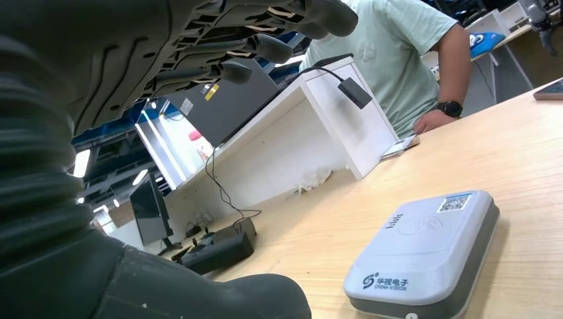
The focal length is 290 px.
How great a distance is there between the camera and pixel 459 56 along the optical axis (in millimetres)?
735
